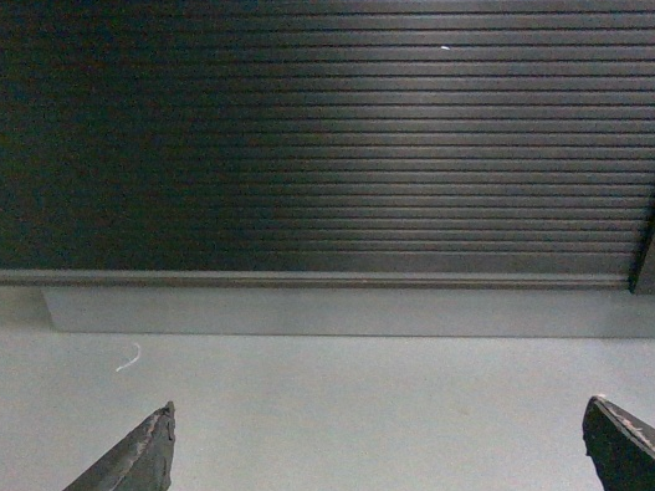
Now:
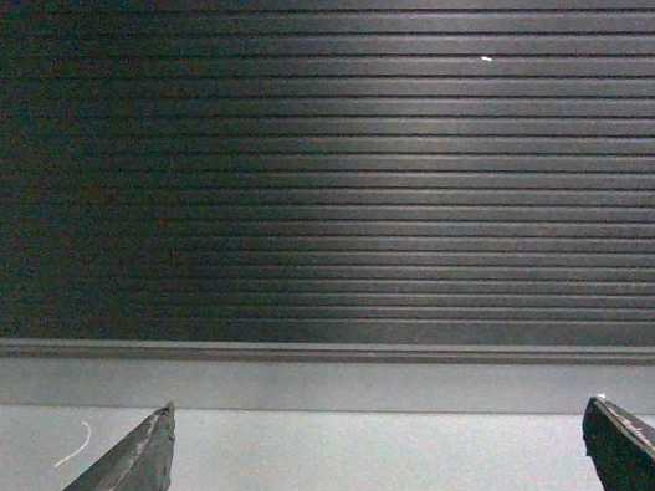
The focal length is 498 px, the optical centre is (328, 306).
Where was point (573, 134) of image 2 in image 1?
[515, 101]
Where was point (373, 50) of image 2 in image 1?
[364, 37]
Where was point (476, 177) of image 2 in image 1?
[443, 134]
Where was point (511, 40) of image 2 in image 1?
[466, 30]
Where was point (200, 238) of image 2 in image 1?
[231, 184]
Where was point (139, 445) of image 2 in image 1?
on the gripper
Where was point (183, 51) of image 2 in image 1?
[223, 38]
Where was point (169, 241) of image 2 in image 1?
[207, 187]
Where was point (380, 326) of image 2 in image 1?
[372, 257]
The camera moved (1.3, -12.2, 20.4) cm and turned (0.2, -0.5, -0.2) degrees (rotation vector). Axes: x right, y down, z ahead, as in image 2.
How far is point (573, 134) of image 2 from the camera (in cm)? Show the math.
Same point in image 1: (515, 101)
Lens distortion: small
With the camera's turn undone = (515, 101) rotated by (-0.2, 0.5, 0.2) degrees = (520, 103)
Disparity in x = 520 - 573 = -53 px
Pixels from centre = 520 - 328 = 192 px
Depth = (focal length · move right - pixels from centre · move ahead) / disparity = (498 · 1.3 - 192 · 20.4) / (-53) = (647.4 - 3916.8) / (-53) = -3269.4 / (-53) = 61.7 cm
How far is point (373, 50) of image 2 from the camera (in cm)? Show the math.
Same point in image 1: (364, 37)
Lens distortion: small
With the camera's turn undone = (364, 37) rotated by (-0.2, 0.5, 0.2) degrees = (369, 39)
Disparity in y = 39 - 50 = -11 px
Pixels from centre = 39 - 306 = -267 px
Depth = (focal length · move down - pixels from centre · move ahead) / disparity = (498 · (-12.2) - (-267) · 20.4) / (-11) = (-6075.6 - (-5446.8)) / (-11) = -628.8 / (-11) = 57.2 cm
